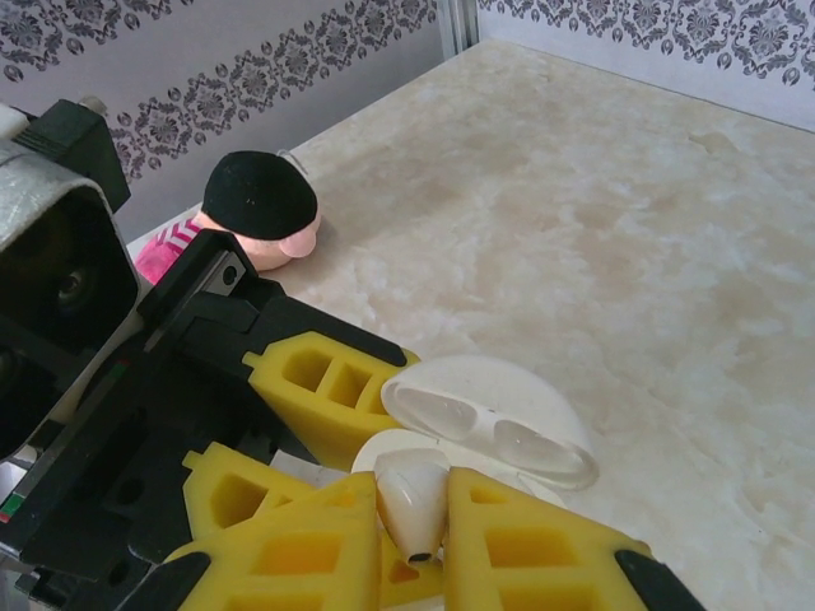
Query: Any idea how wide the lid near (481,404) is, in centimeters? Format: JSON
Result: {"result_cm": 2.1}
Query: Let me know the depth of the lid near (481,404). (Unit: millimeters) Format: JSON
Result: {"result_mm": 103}
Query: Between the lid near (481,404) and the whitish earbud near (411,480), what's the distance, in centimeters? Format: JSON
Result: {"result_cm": 2.5}
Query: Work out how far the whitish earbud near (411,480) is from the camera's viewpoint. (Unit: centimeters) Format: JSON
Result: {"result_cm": 8.5}
